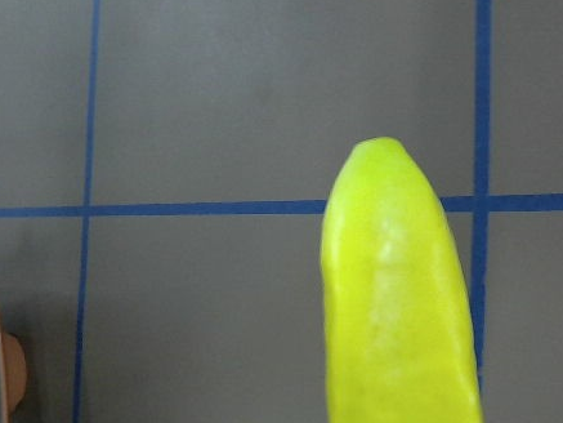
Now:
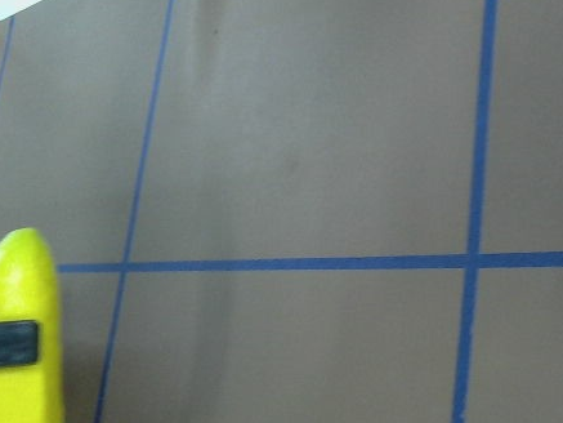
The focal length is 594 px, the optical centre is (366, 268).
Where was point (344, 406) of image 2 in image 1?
hidden
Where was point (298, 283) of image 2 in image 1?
hidden
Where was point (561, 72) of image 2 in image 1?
out of view
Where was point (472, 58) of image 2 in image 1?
out of view
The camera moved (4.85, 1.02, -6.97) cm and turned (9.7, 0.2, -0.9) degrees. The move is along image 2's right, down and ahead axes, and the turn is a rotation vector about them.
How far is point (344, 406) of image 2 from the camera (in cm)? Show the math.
Same point in image 1: hidden, so can't triangulate
Estimated depth ≈ 44.8 cm
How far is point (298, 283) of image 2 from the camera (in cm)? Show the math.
Same point in image 1: hidden, so can't triangulate
Estimated depth ≈ 49.4 cm
